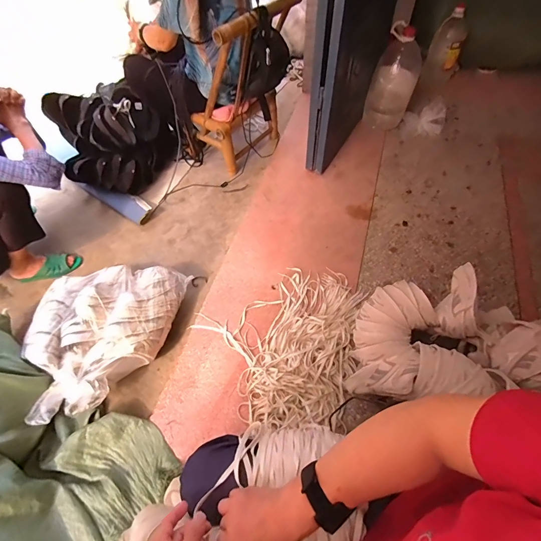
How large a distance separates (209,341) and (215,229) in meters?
0.475

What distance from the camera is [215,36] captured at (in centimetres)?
93.6

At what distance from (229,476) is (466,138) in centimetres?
176.6

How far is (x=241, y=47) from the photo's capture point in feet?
3.585

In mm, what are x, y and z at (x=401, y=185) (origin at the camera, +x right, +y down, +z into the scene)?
(571, -369, 1365)

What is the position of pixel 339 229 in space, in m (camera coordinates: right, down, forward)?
(0.269, -0.160, 1.220)

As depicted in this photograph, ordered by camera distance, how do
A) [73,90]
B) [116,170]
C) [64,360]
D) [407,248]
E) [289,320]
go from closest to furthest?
[64,360] < [289,320] < [407,248] < [116,170] < [73,90]

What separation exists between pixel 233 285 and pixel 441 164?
1102 mm

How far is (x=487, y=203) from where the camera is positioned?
1313mm

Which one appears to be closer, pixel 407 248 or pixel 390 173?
pixel 407 248

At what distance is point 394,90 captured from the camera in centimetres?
147.1

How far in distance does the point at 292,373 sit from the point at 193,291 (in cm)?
45.9

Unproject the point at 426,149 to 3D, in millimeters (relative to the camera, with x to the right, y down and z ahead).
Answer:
(748, -582, 1505)

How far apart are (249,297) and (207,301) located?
0.483ft

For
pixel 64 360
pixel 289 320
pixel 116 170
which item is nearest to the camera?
pixel 64 360

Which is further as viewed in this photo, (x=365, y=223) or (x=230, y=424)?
(x=365, y=223)

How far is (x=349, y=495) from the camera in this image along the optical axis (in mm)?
334

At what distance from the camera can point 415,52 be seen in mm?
1363

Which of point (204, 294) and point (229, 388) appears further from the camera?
point (204, 294)

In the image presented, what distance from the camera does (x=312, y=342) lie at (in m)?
0.964

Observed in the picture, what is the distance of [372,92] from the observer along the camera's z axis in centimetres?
151.2

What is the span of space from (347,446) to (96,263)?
1.197m

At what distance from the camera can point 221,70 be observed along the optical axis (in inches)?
43.09
